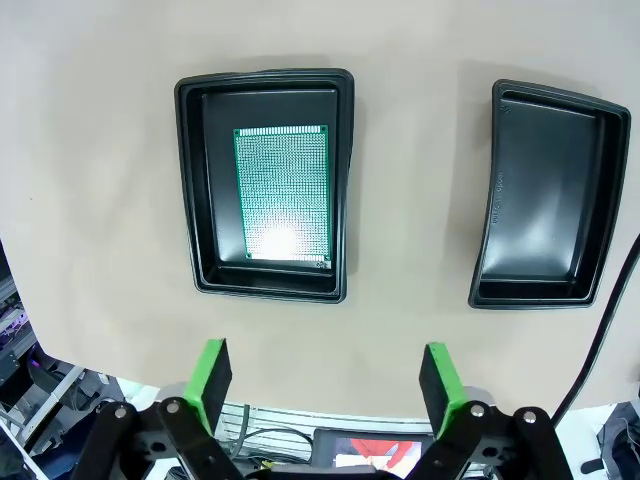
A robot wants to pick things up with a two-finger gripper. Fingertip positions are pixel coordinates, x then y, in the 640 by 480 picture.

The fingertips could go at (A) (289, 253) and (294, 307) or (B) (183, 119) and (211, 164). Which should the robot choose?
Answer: A

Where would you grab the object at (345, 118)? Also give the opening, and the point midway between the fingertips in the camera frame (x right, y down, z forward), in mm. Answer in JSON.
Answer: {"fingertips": [[181, 205], [223, 187]], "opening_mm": 47, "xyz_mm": [-106, -48, 306]}

